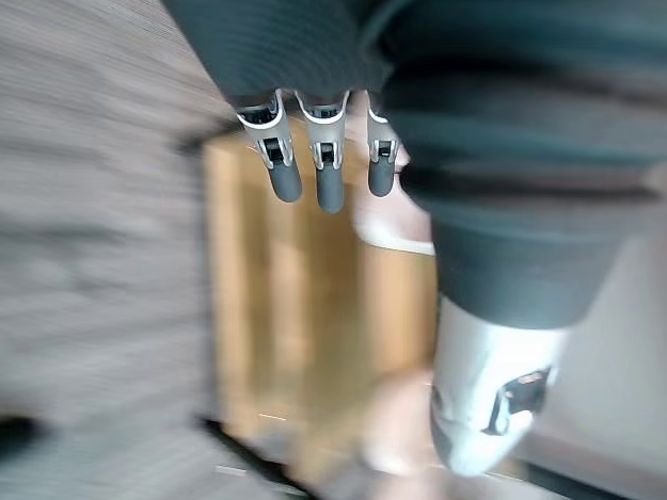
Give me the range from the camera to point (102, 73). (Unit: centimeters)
Somewhere near 51.9 centimeters.
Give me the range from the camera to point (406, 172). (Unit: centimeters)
Somewhere near 6.5 centimeters.
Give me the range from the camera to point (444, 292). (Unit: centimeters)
Somewhere near 6.9 centimeters.
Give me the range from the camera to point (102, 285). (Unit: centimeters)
Somewhere near 51.2 centimeters.
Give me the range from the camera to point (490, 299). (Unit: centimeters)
Somewhere near 6.1 centimeters.
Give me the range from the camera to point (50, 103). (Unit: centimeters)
Somewhere near 47.3 centimeters.
